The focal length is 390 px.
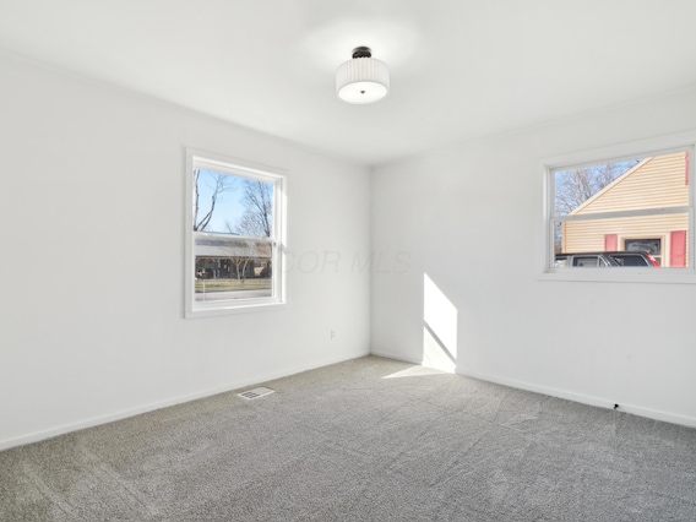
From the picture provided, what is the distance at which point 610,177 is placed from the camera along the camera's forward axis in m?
3.56

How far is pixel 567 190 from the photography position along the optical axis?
3.80 m

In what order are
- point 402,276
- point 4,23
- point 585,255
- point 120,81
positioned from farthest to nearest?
point 402,276
point 585,255
point 120,81
point 4,23

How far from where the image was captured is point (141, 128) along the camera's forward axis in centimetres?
313

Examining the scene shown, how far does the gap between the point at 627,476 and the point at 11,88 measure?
14.8ft

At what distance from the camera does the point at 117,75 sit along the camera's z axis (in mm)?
2788

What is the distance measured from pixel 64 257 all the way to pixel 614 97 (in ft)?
14.3

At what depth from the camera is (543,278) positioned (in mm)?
3793

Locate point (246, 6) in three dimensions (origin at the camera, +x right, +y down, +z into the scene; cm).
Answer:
(-54, -136, 208)

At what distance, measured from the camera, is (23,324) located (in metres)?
2.54

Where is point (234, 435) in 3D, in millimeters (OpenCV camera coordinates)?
(-811, 1244, 2773)

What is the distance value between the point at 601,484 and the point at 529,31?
8.55 ft

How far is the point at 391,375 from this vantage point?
4.35 meters

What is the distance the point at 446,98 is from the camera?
3230 millimetres

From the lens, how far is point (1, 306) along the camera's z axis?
2.46m

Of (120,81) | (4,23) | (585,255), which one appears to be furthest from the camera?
(585,255)

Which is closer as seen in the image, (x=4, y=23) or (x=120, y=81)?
(x=4, y=23)

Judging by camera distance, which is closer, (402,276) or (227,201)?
(227,201)

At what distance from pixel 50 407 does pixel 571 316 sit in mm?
4222

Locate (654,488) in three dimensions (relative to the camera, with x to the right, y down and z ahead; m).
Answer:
(1.68, 1.25, 2.23)

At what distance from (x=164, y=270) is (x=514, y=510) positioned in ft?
9.66

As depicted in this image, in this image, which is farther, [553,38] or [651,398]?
[651,398]

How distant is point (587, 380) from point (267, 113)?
368 centimetres
